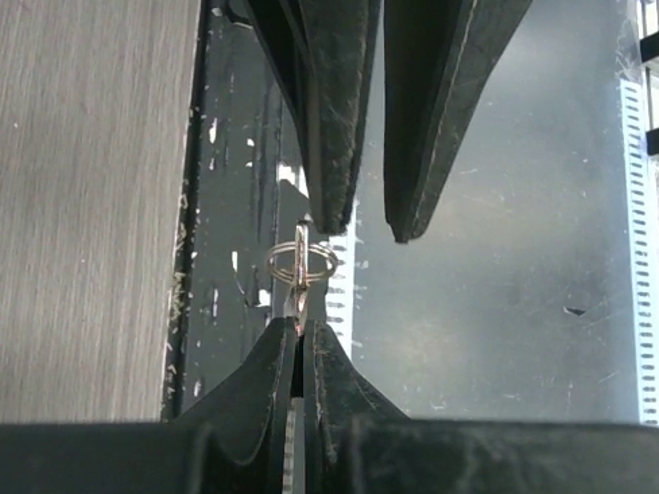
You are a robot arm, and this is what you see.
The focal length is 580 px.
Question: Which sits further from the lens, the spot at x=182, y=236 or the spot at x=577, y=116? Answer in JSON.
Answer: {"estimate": "spot at x=577, y=116"}

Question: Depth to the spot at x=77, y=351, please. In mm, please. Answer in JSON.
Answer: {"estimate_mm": 350}

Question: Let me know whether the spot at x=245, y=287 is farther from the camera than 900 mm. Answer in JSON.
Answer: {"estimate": false}

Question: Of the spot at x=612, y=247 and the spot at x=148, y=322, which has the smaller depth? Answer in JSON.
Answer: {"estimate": "spot at x=148, y=322"}

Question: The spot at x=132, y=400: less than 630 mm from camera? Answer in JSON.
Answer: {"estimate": true}

